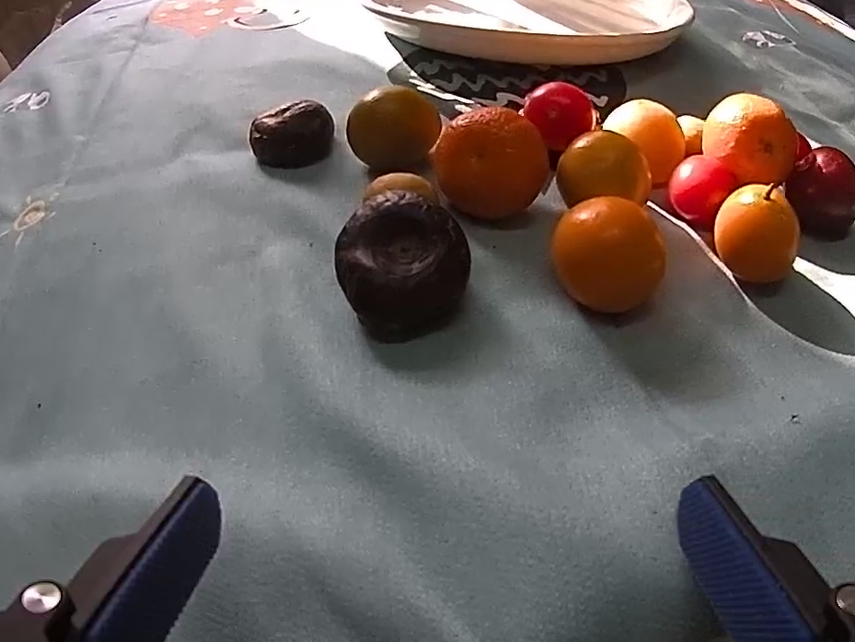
How wide is the dark wrinkled fruit at (402, 260) where the fingers would close on it (cm)? Just the number.
4.3
Depth check: which is nearer the camera, the white plate or the small orange fruit at (602, 164)?
small orange fruit
Depth to the dark wrinkled fruit at (402, 260), please. Report lengths in cm. Just the number.
17.8
Tell me the distance between the dark wrinkled fruit at (402, 260) and the small orange fruit at (602, 164). Report lengths in cm. Just the number.
8.5
